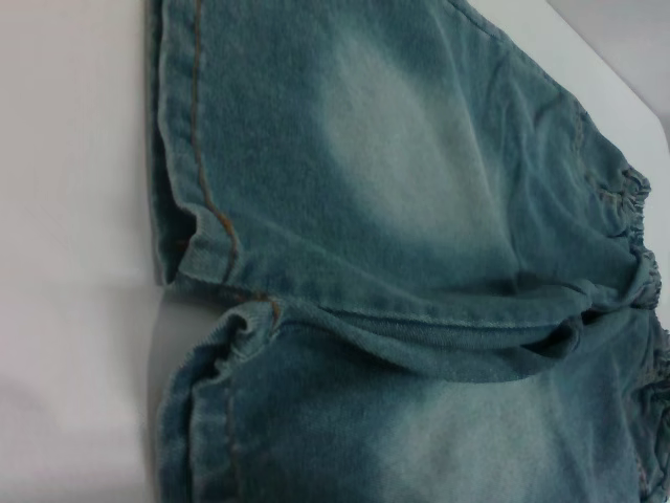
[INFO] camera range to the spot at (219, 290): 19.5cm
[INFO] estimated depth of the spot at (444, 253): 31.4cm
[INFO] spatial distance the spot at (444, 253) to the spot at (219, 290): 15.0cm
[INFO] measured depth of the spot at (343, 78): 27.9cm
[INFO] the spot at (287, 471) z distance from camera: 20.4cm
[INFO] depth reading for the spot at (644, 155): 66.0cm
